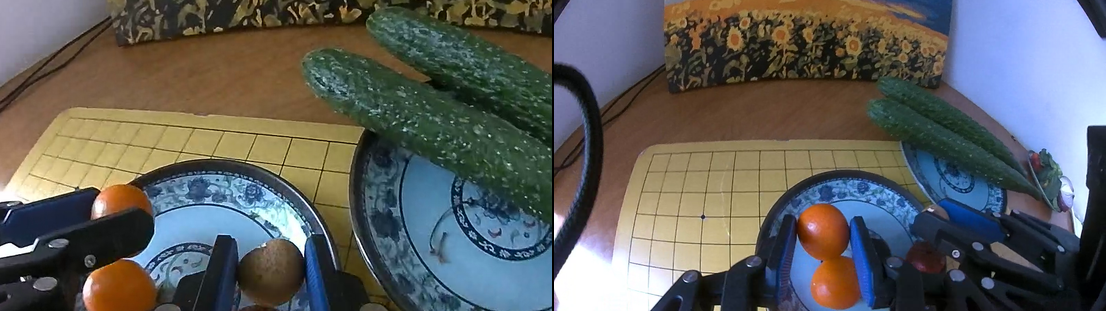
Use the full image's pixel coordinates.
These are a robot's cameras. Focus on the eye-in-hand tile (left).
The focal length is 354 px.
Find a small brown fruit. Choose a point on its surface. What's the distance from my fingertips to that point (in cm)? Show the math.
Where the fingertips would meet: pixel (276, 252), depth ≈ 12.9 cm
Small brown fruit: pixel (270, 269), depth ≈ 11.2 cm
Ahead = object depth − fingertip depth = 11.2 − 12.9 = -1.7 cm
Right of the fingertips ≈ -0.2 cm
Down from the fingertips ≈ 0.2 cm
Total distance = √(ahead² + right² + down²) = √((-1.7)² + (-0.2)² + 0.2²) = 1.7 cm
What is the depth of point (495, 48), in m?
0.157
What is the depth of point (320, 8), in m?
0.299
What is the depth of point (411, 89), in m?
0.154
